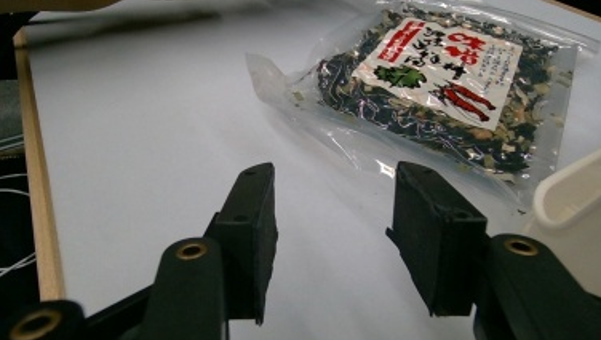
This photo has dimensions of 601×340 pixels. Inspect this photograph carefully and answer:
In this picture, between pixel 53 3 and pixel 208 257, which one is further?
pixel 53 3

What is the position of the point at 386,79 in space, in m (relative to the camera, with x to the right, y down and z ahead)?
(0.060, -0.064, 0.243)

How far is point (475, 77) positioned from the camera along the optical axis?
0.248 meters

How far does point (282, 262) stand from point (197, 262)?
0.343 ft

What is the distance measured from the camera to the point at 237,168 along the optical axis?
0.208m

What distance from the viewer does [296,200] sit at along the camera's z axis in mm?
191

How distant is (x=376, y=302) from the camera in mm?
153

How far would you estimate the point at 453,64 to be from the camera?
25.7cm

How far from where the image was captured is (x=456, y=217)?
0.071 m

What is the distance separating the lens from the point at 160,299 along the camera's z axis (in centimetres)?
5.7

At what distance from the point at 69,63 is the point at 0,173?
12.4 cm

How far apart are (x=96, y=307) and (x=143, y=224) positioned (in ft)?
0.149

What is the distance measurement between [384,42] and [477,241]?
240 millimetres

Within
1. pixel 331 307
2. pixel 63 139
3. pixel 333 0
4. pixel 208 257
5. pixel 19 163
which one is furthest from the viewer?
pixel 333 0

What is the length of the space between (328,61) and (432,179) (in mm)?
189

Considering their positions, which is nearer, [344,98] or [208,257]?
[208,257]

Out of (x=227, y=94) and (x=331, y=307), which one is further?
(x=227, y=94)

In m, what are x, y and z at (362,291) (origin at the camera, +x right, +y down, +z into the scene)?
(0.028, 0.055, 0.157)

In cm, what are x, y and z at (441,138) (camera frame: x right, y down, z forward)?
(8.6, -1.9, 20.9)

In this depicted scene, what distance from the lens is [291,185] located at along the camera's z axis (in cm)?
19.9

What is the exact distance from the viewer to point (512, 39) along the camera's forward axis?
29.2 centimetres

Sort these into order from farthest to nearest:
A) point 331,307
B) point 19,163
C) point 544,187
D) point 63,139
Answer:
point 19,163 → point 63,139 → point 331,307 → point 544,187

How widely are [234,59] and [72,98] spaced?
0.405 feet
